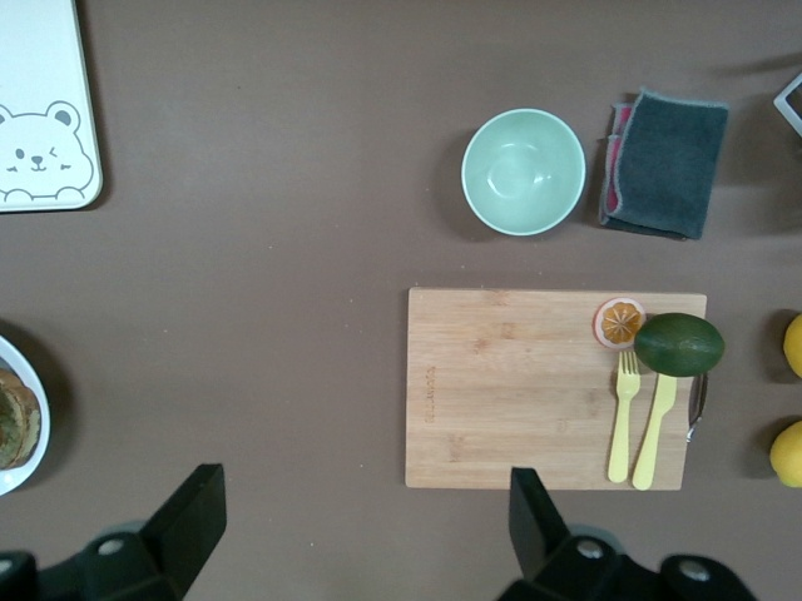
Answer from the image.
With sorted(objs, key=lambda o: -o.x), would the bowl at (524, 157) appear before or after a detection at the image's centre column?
Before.
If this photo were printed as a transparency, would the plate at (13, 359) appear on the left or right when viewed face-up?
Left.
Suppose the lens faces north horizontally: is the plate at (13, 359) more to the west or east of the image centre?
West.
